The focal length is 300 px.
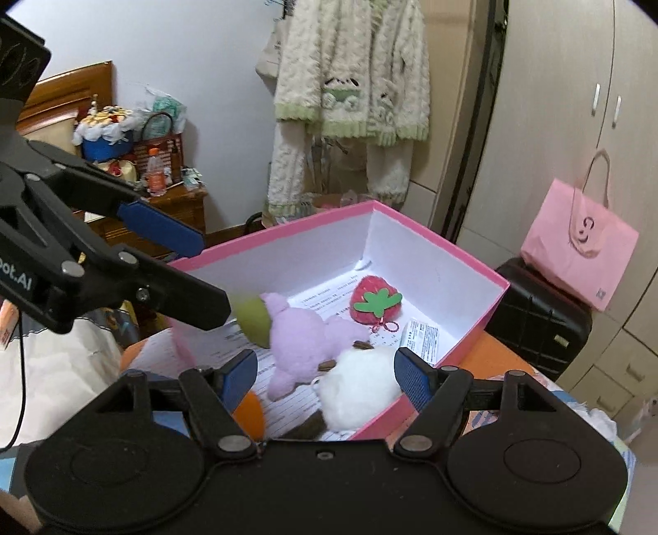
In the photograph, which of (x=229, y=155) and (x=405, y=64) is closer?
(x=405, y=64)

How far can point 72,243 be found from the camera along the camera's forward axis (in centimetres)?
7.4

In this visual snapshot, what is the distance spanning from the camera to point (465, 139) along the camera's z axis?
106.9 centimetres

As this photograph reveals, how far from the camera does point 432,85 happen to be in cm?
98.8

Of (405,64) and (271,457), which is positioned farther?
(405,64)

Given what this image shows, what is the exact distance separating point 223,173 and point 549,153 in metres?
1.394

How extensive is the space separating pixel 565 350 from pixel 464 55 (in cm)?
103.3

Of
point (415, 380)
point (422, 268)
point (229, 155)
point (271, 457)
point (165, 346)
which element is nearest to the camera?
point (271, 457)

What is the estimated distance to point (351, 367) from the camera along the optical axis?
0.238m

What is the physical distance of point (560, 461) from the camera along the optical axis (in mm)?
37

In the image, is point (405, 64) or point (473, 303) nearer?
point (473, 303)

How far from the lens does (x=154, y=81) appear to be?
0.967 metres

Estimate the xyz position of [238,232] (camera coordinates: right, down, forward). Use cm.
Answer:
(-50.1, -19.9, 166.5)

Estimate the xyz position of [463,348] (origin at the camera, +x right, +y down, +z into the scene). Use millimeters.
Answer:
(124, 73, 258)

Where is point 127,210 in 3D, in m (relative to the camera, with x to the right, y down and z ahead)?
(-0.115, -0.034, 0.148)

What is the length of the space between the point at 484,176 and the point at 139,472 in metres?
1.081

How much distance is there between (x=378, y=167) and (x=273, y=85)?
0.689m

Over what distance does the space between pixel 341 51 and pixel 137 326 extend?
1.073 meters

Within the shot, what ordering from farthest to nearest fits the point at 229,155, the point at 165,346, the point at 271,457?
the point at 229,155
the point at 165,346
the point at 271,457

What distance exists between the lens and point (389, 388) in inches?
8.71

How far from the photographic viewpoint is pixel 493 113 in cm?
79.3

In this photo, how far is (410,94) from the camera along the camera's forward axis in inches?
36.63

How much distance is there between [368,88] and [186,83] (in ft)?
2.626
